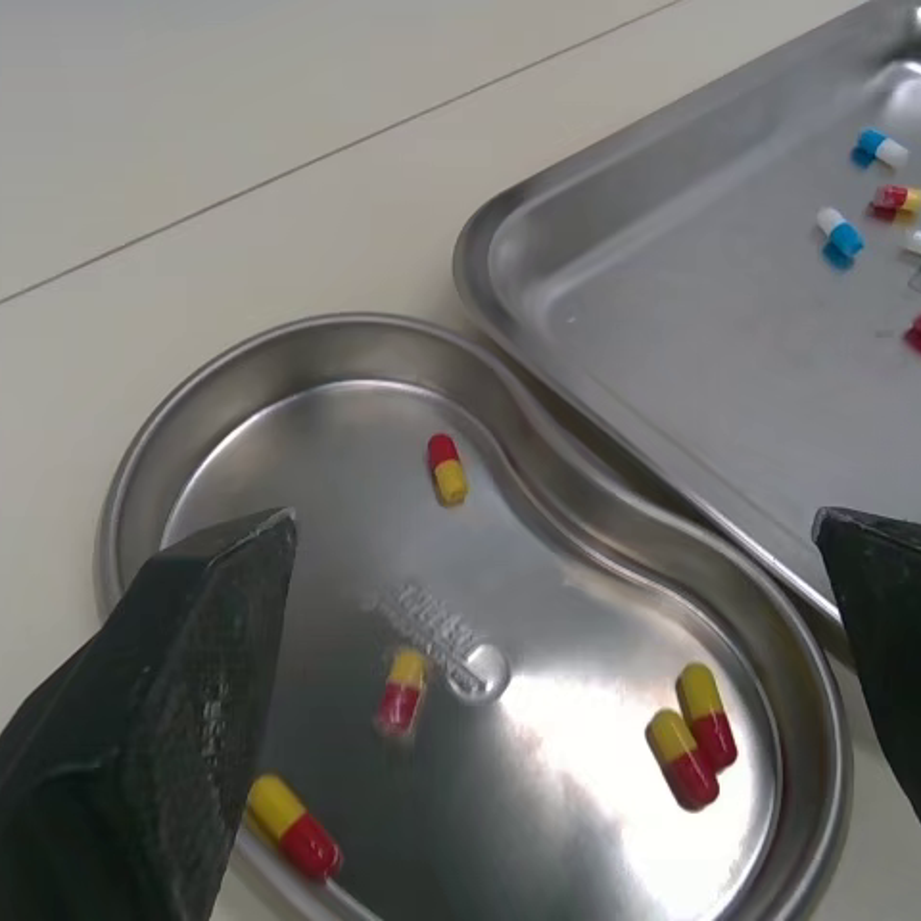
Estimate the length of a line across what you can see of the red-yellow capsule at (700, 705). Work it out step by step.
Actual size ≈ 2.2 cm
Edges: (688, 667), (722, 769)
Apparent size = sqrt((722 - 688)^2 + (769 - 667)^2) = 108 px
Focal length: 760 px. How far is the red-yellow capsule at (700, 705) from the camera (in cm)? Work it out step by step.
Distance from the camera = focal length * actual size / apparent size = 760 * 2.2 / 108 = 15.5 cm
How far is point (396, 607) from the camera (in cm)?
17.8
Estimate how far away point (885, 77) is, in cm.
33.8
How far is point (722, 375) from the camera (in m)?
0.22
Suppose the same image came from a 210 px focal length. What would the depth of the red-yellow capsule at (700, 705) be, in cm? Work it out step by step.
Distance from the camera = focal length * actual size / apparent size = 210 * 2.2 / 108 = 4.3 cm
